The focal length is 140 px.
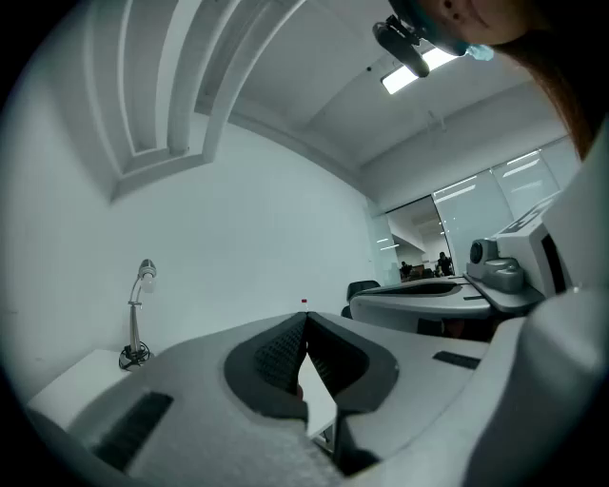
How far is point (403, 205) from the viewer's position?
221.5 cm

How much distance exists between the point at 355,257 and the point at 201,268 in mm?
1410

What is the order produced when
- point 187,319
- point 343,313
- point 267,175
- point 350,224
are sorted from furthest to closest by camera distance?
1. point 350,224
2. point 343,313
3. point 267,175
4. point 187,319

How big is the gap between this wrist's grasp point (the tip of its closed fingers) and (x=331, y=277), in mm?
1145

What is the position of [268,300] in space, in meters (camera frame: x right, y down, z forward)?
(-0.216, 0.343, 0.816)

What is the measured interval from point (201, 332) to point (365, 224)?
6.797ft

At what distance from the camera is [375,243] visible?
197.2 cm

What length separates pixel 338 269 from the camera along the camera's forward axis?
1.294 meters

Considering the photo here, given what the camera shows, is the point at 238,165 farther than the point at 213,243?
Yes

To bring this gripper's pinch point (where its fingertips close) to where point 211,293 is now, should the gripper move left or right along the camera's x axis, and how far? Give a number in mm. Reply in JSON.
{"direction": "left", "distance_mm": 479}

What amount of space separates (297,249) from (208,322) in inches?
28.43

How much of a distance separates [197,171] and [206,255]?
1.753ft

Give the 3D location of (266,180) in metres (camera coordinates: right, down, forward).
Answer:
(-0.293, -0.488, 1.040)

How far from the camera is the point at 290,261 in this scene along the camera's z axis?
99.0 cm

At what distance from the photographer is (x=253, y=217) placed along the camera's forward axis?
89.5 cm

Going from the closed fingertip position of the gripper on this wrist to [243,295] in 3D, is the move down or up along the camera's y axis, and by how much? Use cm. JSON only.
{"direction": "down", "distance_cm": 23.5}

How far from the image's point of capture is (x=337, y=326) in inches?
3.09

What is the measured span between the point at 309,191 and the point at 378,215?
1.567 metres

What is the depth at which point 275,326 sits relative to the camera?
0.084 meters

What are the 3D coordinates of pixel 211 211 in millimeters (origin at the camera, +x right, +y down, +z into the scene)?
(-534, -182, 732)

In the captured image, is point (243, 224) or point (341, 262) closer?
point (243, 224)

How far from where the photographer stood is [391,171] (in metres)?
2.351

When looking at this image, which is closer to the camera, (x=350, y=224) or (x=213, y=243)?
(x=213, y=243)

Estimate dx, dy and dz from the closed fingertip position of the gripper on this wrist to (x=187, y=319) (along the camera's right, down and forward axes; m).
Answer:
(-0.565, 0.310, 0.415)

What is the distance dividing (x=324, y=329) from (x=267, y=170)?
3.997 feet

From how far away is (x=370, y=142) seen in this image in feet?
7.228

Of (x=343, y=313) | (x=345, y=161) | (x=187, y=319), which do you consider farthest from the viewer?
(x=345, y=161)
